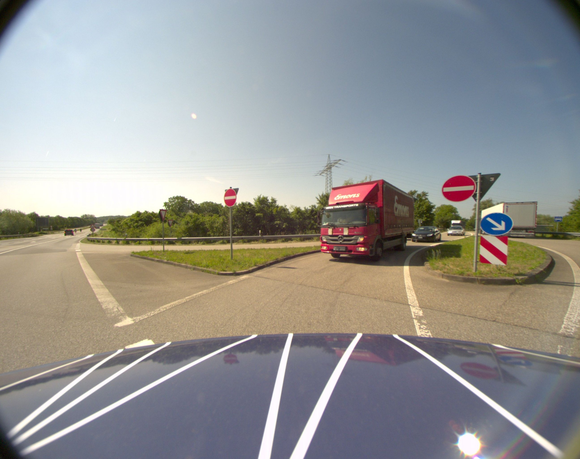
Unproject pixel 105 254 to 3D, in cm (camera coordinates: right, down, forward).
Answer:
(-1318, 158, 1447)

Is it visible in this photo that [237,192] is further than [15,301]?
Yes

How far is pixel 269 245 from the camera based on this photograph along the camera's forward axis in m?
19.3

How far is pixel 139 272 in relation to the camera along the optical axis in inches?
318

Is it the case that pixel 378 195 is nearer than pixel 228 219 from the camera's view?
Yes

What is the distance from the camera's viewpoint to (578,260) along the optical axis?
28.8 ft

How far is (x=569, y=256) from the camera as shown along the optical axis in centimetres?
979

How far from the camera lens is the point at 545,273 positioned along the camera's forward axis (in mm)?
6170

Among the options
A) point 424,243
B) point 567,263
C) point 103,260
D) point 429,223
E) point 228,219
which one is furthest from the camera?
point 429,223

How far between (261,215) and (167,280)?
63.2 ft

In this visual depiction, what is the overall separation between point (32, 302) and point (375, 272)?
31.4 feet

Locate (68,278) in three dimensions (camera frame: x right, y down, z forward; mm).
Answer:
(-7871, 1648, 7187)

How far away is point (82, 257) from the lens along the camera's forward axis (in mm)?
12807

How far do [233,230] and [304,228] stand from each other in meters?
10.7

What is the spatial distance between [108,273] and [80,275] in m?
0.91

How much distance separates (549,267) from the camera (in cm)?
688

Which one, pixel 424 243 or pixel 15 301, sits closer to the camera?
pixel 15 301

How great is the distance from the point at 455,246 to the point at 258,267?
14310 mm

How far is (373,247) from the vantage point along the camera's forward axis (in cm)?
867

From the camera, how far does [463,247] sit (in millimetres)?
13603

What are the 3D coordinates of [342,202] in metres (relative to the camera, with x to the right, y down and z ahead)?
(2.34, -1.32, 9.24)

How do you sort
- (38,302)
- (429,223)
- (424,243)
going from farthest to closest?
1. (429,223)
2. (424,243)
3. (38,302)

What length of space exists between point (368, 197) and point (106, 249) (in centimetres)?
2204
